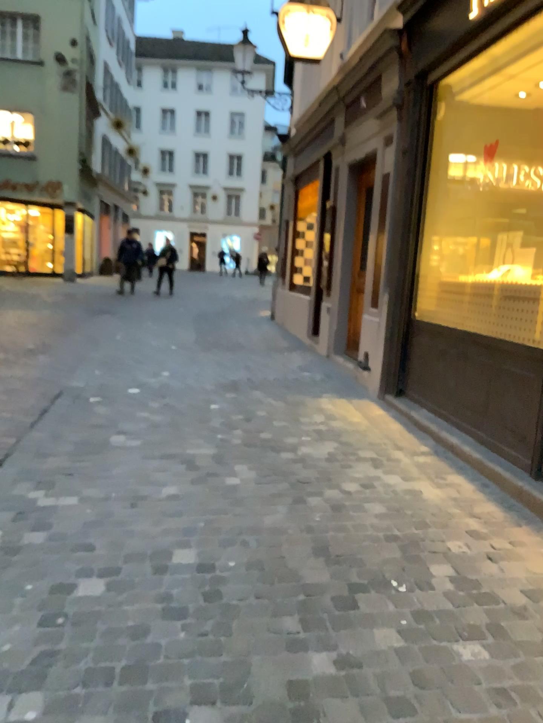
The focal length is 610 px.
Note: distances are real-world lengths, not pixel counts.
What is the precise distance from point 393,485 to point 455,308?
71.4 inches

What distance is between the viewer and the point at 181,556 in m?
2.47

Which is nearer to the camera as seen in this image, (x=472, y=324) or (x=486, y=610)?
(x=486, y=610)

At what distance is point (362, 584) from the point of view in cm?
230

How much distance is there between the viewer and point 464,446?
3.91m

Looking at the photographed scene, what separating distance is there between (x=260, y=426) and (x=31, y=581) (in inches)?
88.3

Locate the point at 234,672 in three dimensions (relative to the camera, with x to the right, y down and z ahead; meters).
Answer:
(-0.11, 0.95, 1.81)

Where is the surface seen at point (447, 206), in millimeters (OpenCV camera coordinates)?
(1323, -1106, 4539)

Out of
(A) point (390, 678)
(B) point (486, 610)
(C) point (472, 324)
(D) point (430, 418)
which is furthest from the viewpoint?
(D) point (430, 418)

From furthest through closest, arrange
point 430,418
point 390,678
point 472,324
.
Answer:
point 430,418, point 472,324, point 390,678

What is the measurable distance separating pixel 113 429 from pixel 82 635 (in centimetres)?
225

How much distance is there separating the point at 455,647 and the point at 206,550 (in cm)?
104

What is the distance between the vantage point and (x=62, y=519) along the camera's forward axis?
109 inches

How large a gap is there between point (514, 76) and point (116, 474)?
12.1 feet

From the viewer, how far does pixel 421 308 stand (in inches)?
191

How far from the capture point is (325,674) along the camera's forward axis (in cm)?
181

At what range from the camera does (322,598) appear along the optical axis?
2195 millimetres

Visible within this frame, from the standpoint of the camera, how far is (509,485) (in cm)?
328

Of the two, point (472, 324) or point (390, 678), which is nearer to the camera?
point (390, 678)

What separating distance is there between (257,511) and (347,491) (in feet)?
1.79

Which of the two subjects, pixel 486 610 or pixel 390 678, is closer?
pixel 390 678

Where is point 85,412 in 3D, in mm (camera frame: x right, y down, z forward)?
(-1370, 435, 4469)

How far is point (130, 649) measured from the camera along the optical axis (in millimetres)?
1893
